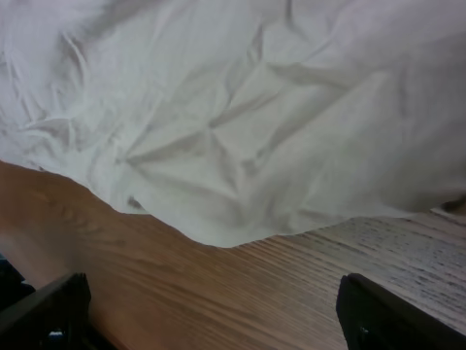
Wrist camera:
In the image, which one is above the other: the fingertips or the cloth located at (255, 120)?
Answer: The cloth located at (255, 120) appears above the fingertips in the image.
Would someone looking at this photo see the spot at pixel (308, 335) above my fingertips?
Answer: No.
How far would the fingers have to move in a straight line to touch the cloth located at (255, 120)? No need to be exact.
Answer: Something like 0.13 m.
